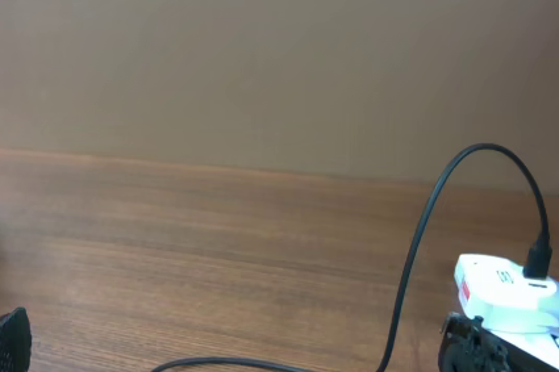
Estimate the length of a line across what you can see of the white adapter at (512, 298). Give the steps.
Actual size ≈ 5.0 cm
Endpoints: (507, 331), (518, 266)
Size in the image = √((518 − 507)² + (331 − 266)²) = 66 px
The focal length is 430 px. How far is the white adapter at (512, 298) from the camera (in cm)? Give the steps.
Depth = focal length × actual size ÷ size in the image = 430 × 5.0 ÷ 66 = 32.6 cm
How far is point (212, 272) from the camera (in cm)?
41.6
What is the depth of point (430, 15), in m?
0.508
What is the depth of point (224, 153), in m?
0.646
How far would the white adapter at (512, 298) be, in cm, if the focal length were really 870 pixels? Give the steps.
Depth = focal length × actual size ÷ size in the image = 870 × 5.0 ÷ 66 = 65.9 cm
